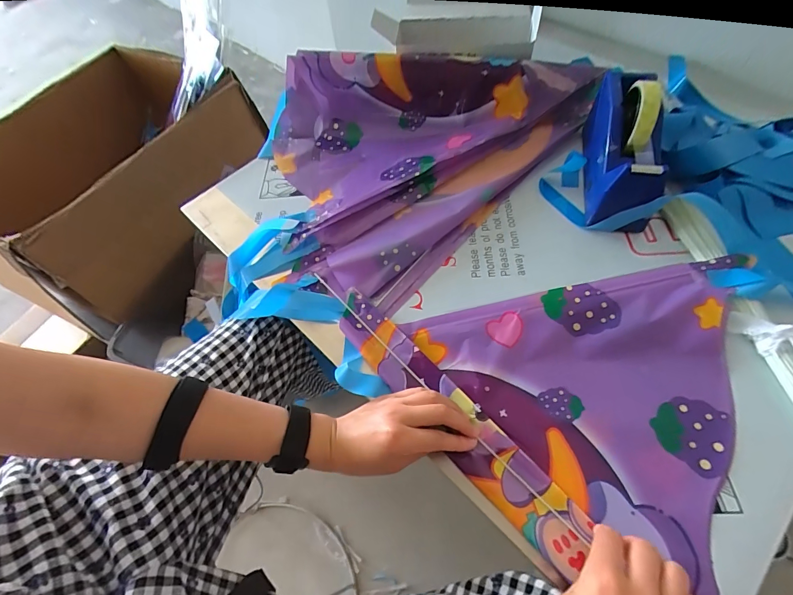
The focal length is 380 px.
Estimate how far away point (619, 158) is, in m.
0.456
